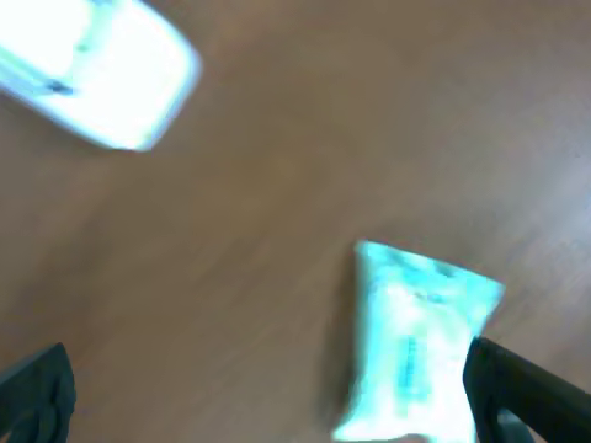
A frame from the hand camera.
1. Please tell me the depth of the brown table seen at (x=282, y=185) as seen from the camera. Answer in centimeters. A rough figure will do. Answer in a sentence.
The distance from the camera to the brown table seen at (x=282, y=185) is 31 cm.
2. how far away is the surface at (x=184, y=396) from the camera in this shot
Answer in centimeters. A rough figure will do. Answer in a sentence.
Measured from the camera, the surface at (x=184, y=396) is 30 cm away.
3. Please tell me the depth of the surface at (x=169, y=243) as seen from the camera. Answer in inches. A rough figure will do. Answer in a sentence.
Looking through the camera, the surface at (x=169, y=243) is about 12 in away.
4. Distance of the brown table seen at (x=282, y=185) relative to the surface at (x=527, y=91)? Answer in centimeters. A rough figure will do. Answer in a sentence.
The estimated distance from the brown table seen at (x=282, y=185) to the surface at (x=527, y=91) is 19 cm.
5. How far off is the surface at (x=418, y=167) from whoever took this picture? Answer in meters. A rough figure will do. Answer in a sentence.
In camera coordinates, the surface at (x=418, y=167) has a depth of 0.30 m.
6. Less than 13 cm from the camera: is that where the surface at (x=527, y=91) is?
no
